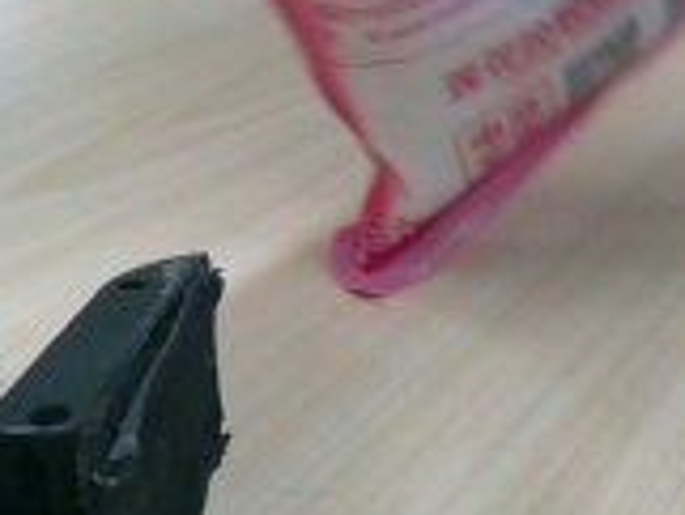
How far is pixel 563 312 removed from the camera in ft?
0.72

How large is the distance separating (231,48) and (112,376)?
25.1 centimetres

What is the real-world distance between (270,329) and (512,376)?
5.5cm

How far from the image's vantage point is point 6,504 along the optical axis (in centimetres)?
7.0

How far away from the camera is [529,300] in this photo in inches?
8.77

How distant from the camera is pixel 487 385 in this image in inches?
7.90

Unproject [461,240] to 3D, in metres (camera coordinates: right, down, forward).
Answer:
(0.031, -0.004, 0.238)

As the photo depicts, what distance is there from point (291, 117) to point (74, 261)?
0.09 metres

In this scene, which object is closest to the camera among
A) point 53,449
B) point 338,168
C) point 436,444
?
point 53,449

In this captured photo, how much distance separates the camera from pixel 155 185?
0.25 m

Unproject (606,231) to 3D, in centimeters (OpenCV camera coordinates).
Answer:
(7.2, -0.7, 24.6)

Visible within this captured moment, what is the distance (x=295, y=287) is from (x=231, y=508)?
0.06m

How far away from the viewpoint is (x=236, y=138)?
270mm

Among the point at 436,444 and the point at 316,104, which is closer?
the point at 436,444

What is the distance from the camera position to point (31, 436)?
6.9 cm

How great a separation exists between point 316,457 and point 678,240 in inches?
4.84

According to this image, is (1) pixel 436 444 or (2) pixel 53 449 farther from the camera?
(1) pixel 436 444

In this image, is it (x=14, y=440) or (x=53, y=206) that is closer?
(x=14, y=440)

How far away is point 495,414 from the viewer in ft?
0.64

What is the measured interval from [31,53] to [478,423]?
19.6 centimetres

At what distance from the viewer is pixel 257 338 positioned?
20.8cm

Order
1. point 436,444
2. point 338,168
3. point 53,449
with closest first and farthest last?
point 53,449, point 436,444, point 338,168

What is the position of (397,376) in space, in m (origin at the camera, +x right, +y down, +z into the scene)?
(0.012, 0.026, 0.201)
